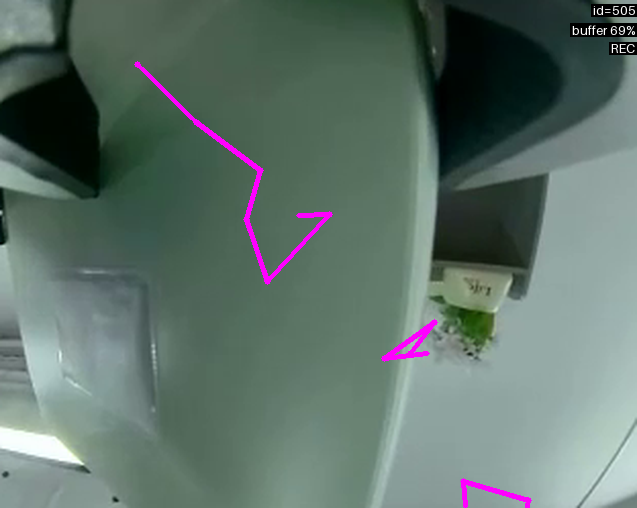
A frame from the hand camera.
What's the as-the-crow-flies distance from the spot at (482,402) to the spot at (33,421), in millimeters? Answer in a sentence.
As the crow flies, the spot at (482,402) to the spot at (33,421) is 3787 mm.
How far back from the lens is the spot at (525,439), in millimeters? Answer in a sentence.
From the lens, the spot at (525,439) is about 855 mm away.
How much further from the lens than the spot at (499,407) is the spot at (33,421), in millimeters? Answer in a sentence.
Along the viewing axis, the spot at (33,421) lies beyond the spot at (499,407) by 1181 mm.
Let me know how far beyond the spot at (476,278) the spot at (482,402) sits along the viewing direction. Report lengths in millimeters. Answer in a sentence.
How much farther the spot at (482,402) is than the spot at (476,278) from the camera: 214 mm.
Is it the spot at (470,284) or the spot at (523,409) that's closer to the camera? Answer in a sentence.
From the camera's viewpoint, the closer of the spot at (470,284) and the spot at (523,409) is the spot at (470,284).
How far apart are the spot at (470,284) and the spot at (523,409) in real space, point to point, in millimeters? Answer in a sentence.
The distance from the spot at (470,284) to the spot at (523,409) is 589 mm.
